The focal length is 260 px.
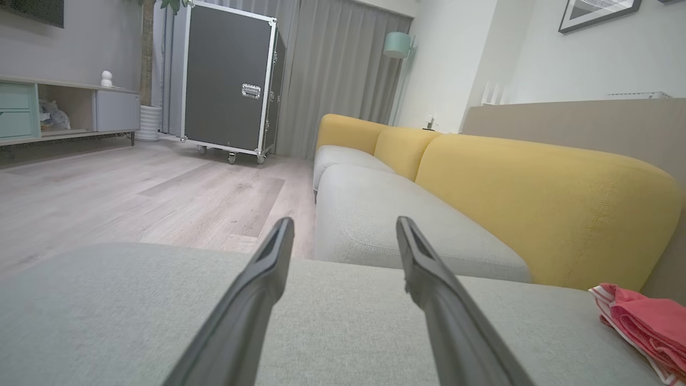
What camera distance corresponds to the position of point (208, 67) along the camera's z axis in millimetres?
2219

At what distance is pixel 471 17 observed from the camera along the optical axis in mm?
1901

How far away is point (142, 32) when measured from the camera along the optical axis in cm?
241.5

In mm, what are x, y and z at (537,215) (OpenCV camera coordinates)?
(590, 35, 776)

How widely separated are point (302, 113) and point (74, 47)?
7.319 ft

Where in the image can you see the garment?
(648,327)

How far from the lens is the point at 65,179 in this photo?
1394 mm

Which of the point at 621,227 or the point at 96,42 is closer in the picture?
the point at 621,227

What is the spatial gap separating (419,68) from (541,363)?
308.1cm

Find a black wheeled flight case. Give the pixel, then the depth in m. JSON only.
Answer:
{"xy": [230, 86], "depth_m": 2.287}

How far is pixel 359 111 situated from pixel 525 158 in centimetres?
293.7

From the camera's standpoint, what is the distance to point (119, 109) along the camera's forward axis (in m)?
2.112

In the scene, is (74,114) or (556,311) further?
(74,114)

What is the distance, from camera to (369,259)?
2.028ft

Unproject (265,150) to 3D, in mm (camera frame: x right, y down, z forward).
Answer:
(-810, -557, 2729)

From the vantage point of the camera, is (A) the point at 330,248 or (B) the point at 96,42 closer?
(A) the point at 330,248

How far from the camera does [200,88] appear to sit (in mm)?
2264

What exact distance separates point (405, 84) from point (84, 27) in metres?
3.099

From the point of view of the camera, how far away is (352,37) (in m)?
3.299
